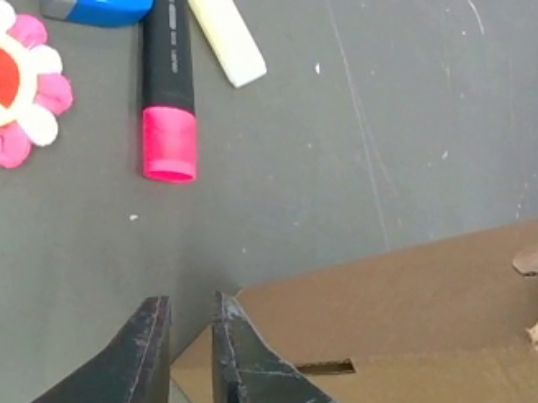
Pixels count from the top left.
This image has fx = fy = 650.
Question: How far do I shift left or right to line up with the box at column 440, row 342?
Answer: right 67 millimetres

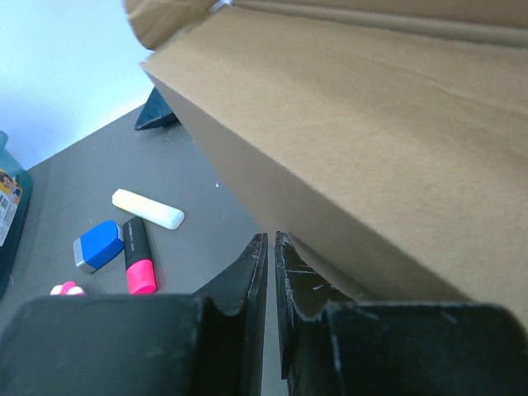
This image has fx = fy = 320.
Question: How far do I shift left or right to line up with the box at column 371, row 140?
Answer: right 27 millimetres

